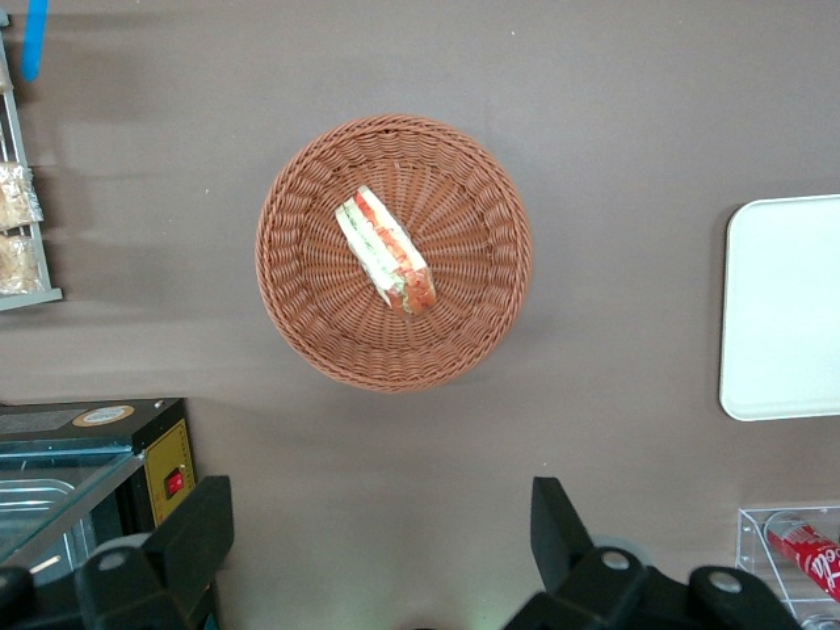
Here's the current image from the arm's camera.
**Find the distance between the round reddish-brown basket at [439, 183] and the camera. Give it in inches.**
about 22.2 in

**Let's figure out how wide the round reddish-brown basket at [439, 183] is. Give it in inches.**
about 11.4 in

